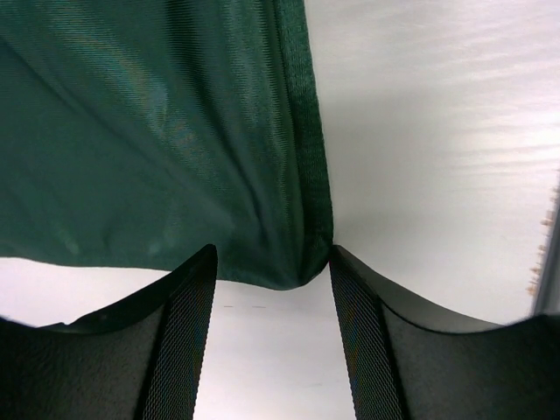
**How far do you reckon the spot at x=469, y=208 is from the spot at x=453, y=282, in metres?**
approx 0.035 m

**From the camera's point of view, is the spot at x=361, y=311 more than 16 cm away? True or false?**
false

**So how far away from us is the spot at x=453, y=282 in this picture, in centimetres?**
14.1 cm or so.

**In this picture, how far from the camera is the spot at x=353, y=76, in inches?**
Roughly 4.3 in.

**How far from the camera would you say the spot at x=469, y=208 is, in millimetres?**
It's roughly 123 mm from the lens.

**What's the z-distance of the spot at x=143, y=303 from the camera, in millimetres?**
It's about 85 mm away.

